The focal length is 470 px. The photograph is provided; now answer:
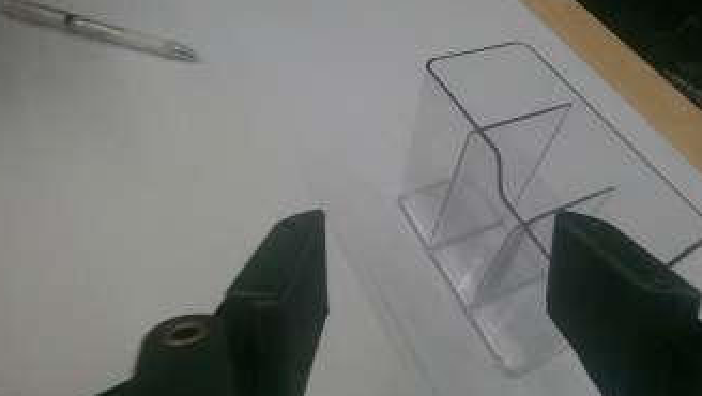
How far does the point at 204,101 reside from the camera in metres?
0.332

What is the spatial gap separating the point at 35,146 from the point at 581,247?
1.029ft

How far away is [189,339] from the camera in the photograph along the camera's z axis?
2.59 inches

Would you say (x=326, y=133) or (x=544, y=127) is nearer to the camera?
(x=544, y=127)

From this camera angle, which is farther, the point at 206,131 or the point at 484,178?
the point at 206,131

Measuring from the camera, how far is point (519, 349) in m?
0.235

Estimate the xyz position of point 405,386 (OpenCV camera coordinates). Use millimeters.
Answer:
(27, 92, 221)

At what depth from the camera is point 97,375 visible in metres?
0.214

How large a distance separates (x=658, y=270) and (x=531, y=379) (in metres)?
0.180

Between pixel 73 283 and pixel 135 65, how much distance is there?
6.92 inches

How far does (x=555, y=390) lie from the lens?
223 millimetres

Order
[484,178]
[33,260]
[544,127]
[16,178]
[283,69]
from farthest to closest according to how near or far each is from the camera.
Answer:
[283,69] → [16,178] → [33,260] → [544,127] → [484,178]

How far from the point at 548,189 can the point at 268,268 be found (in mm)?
209

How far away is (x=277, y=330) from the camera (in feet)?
0.221

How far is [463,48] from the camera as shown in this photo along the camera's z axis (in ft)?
1.331

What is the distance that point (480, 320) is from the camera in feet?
0.804

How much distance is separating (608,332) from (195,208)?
9.48 inches

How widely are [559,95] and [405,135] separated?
12.3 cm

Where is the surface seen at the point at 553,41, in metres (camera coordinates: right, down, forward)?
(0.190, -0.147, 0.426)

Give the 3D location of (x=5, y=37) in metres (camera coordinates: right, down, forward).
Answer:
(-0.244, -0.113, 0.354)

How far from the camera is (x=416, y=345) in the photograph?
0.234 metres

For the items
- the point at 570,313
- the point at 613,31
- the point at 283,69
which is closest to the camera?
the point at 570,313

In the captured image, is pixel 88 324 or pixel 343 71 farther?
pixel 343 71
